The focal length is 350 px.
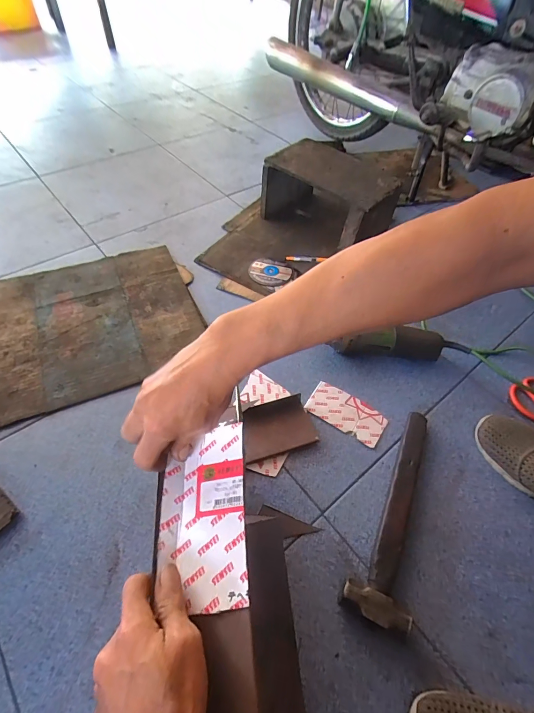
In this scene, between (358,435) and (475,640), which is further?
(358,435)

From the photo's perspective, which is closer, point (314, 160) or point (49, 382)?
point (49, 382)

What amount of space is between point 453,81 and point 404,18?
349 mm

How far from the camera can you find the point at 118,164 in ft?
3.810

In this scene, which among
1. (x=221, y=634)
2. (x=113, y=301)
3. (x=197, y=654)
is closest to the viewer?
(x=197, y=654)

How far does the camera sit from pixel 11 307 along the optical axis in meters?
0.712

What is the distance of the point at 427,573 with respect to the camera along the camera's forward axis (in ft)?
1.556

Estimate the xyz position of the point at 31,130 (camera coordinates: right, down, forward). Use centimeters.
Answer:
(-88.5, -85.0, 130.3)

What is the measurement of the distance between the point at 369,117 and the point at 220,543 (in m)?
1.267

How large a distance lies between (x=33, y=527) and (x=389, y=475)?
0.524 m

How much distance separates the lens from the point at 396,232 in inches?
10.29

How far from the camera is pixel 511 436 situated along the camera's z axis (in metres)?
0.561

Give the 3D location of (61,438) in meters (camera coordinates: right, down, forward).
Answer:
(-0.332, 0.132, 0.559)

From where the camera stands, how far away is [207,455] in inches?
14.26

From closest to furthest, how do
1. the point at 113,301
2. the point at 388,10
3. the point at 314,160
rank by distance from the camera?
the point at 113,301, the point at 314,160, the point at 388,10

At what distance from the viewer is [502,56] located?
70.1 cm

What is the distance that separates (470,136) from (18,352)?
0.986m

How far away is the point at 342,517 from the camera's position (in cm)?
51.0

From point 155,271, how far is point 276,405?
0.446m

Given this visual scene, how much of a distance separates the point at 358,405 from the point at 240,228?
57.6 cm

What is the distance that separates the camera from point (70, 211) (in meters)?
0.969

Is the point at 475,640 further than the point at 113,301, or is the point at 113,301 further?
the point at 113,301

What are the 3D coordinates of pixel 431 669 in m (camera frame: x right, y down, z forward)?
(0.197, 0.375, 0.416)
